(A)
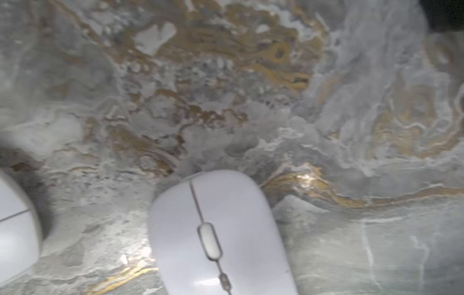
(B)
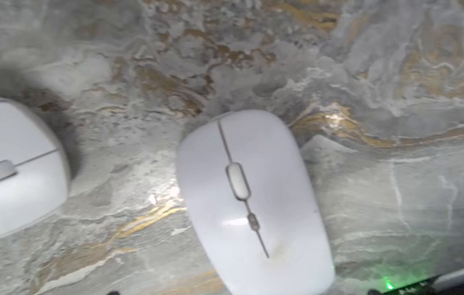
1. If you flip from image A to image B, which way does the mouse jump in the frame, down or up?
up
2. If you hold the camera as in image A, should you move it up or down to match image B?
down
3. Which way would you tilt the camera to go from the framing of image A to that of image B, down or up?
down
